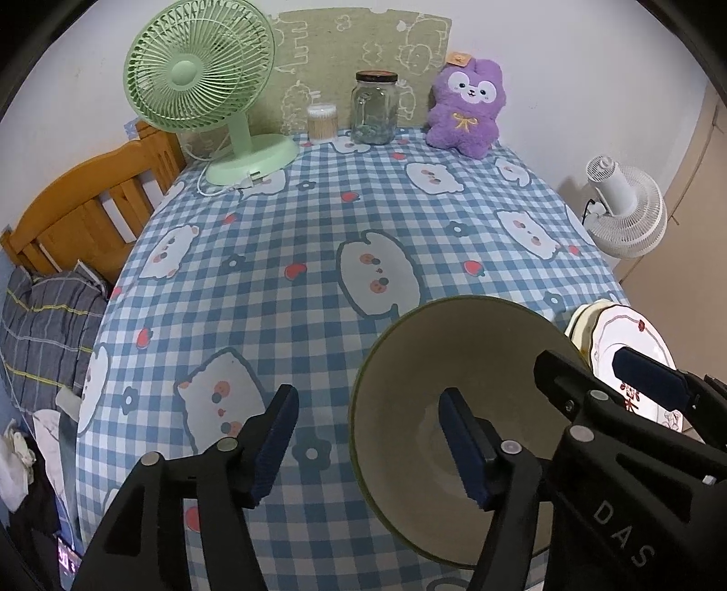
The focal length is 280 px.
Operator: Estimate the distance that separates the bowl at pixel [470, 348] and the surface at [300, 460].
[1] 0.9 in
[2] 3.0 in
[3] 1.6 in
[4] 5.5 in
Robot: 4
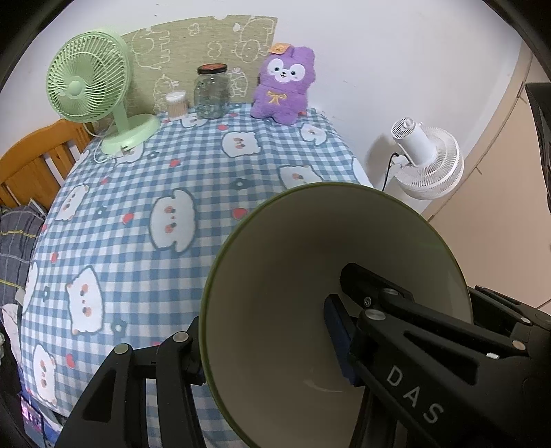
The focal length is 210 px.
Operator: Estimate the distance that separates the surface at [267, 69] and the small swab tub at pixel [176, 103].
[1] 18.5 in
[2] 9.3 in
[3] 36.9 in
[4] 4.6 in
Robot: 2
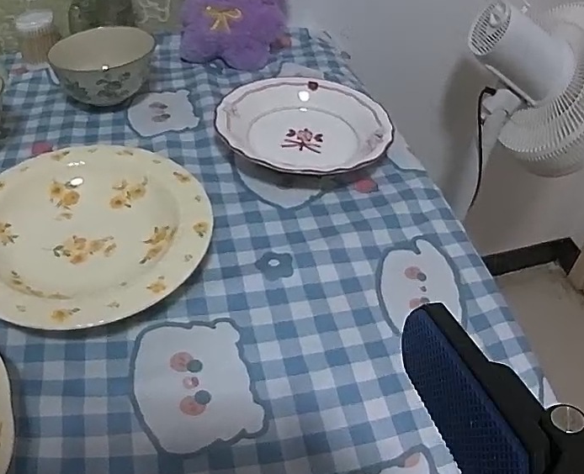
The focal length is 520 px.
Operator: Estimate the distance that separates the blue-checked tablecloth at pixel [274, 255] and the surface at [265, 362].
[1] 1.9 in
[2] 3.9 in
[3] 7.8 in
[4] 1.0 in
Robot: 2
